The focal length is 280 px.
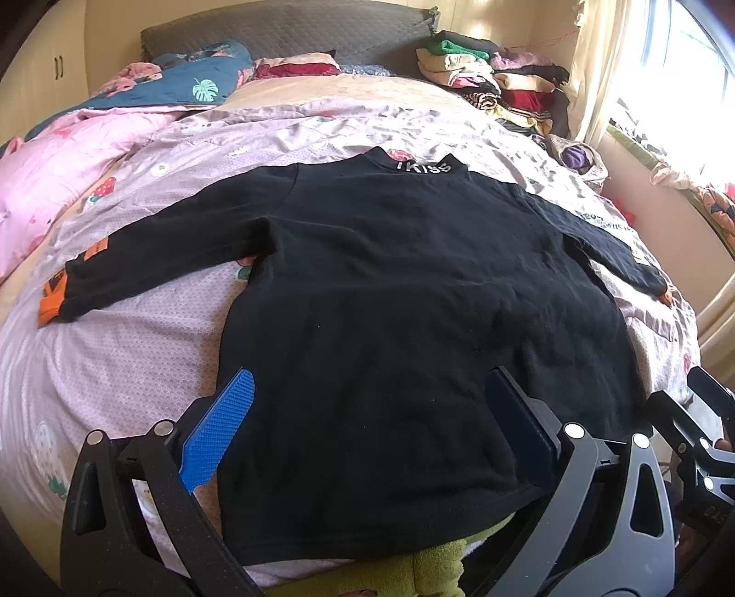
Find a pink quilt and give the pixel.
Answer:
(51, 184)

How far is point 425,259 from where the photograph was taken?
0.269 m

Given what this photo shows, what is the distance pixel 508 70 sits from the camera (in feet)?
3.998

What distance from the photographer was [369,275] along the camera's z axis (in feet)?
0.803

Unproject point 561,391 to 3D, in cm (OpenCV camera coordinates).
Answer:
(17.2, 8.7, 19.6)

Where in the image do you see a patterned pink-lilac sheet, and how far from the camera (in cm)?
(138,368), 16.5 cm

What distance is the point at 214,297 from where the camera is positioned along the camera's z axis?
221 millimetres

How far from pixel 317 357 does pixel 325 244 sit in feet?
0.397

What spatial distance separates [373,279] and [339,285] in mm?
30

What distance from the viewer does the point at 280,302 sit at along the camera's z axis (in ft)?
0.692

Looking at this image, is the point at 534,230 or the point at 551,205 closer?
the point at 534,230

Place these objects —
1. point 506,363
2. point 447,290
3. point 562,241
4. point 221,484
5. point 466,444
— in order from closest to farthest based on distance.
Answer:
point 221,484
point 466,444
point 506,363
point 447,290
point 562,241

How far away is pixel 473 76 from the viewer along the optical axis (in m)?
1.230

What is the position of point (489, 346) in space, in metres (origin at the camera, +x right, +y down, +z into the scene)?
(0.100, 0.043, 0.212)

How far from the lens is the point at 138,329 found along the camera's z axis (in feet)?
0.602

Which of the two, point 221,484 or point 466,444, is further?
point 466,444

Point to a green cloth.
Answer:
(441, 565)

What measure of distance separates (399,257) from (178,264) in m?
0.221

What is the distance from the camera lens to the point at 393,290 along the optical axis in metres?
0.229

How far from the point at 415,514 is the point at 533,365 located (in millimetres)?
153
